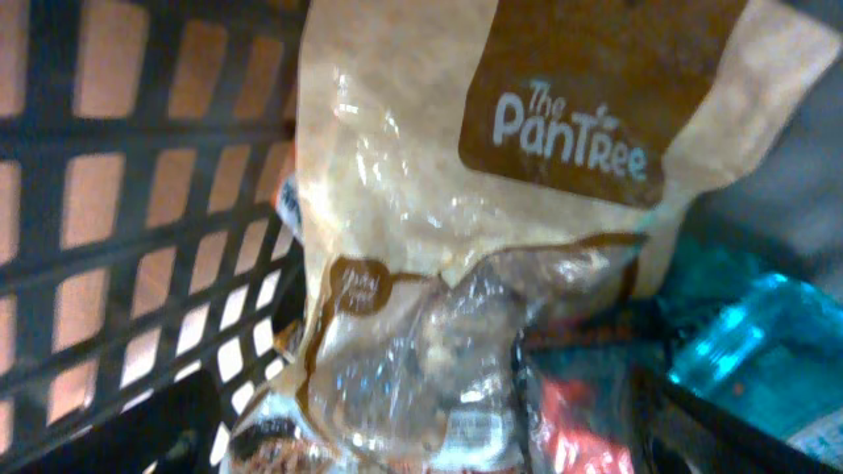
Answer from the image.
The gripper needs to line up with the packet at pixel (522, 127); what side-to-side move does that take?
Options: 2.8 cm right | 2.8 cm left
2.8 cm right
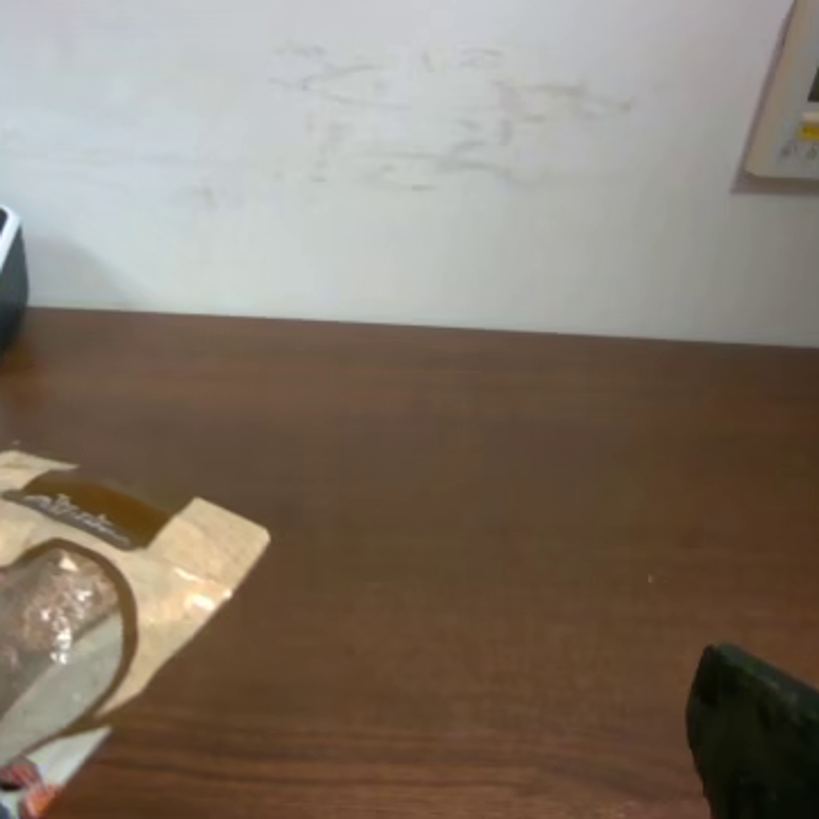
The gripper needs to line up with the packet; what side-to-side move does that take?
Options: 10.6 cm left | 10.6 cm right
10.6 cm left
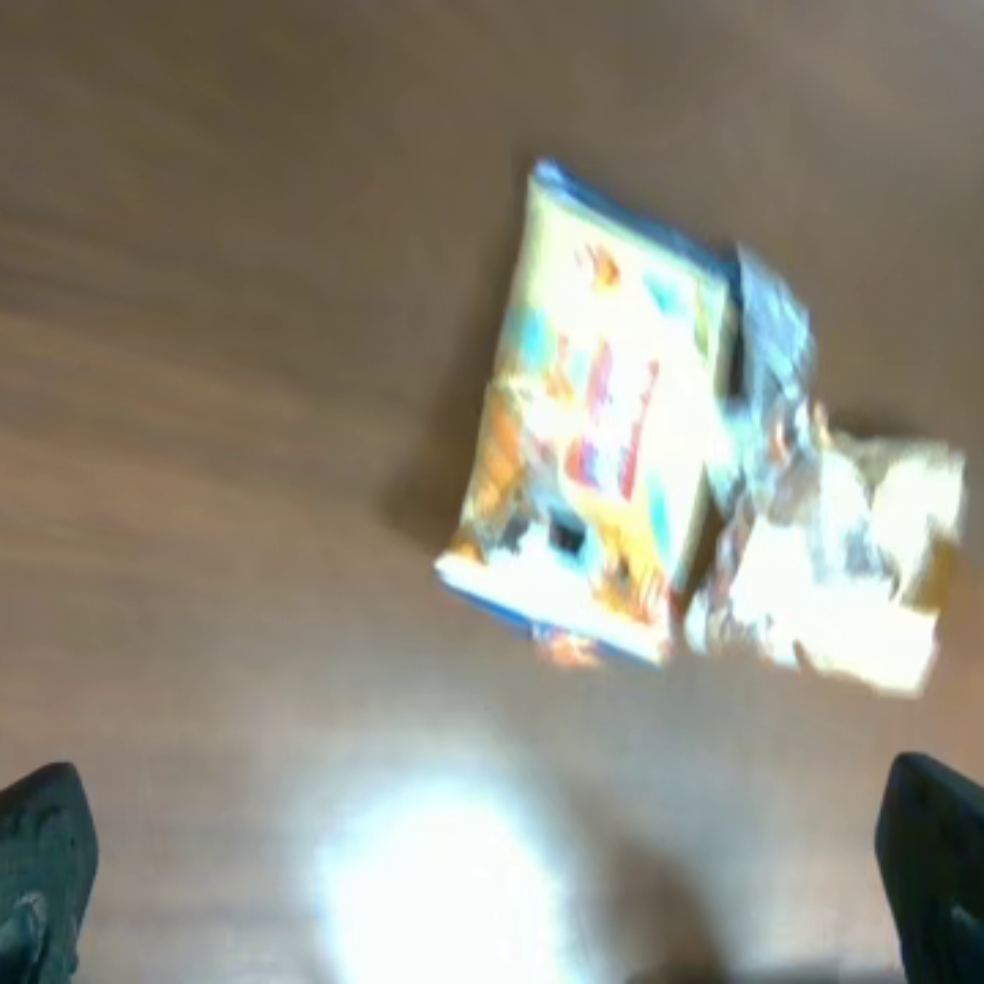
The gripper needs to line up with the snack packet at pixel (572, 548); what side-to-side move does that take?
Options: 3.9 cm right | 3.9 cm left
3.9 cm right
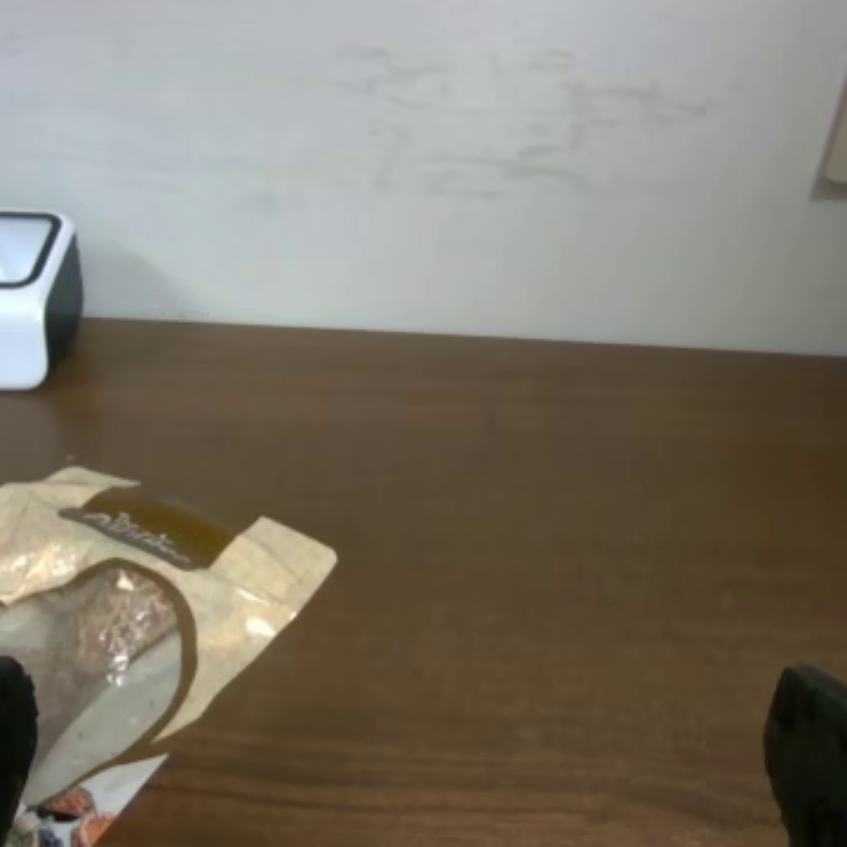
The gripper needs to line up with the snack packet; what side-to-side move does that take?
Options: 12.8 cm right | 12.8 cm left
12.8 cm left
